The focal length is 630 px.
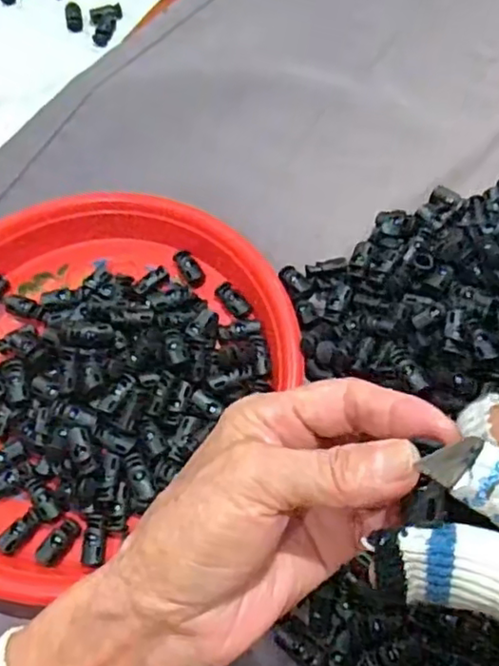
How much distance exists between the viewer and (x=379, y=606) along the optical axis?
324 millimetres

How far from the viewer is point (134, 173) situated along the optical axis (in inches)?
18.96

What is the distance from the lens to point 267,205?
0.473 m

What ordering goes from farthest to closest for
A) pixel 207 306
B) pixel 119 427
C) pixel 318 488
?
1. pixel 207 306
2. pixel 119 427
3. pixel 318 488

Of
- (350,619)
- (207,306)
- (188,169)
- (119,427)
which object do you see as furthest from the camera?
(188,169)

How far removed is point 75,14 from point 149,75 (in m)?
0.107

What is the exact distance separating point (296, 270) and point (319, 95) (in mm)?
182

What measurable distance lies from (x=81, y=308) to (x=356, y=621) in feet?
0.802

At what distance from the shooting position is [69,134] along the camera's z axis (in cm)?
48.7

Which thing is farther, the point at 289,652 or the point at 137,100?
the point at 137,100

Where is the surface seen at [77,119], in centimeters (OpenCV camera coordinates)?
(-13.4, -16.7, 49.2)

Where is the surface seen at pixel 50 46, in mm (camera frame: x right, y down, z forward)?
(-169, -243, 536)

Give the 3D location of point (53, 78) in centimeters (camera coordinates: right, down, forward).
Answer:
(-16.1, -20.9, 51.7)

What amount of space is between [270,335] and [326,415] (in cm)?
17.7

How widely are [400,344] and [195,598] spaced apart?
217mm

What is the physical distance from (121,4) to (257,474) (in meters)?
0.507

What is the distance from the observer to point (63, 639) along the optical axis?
0.209 m

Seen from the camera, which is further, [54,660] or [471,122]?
[471,122]

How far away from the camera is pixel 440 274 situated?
39.1 cm

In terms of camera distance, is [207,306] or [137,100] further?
[137,100]

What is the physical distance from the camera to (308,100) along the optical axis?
1.697 feet

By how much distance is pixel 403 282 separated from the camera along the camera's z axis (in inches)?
15.59

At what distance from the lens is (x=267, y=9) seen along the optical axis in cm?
55.1
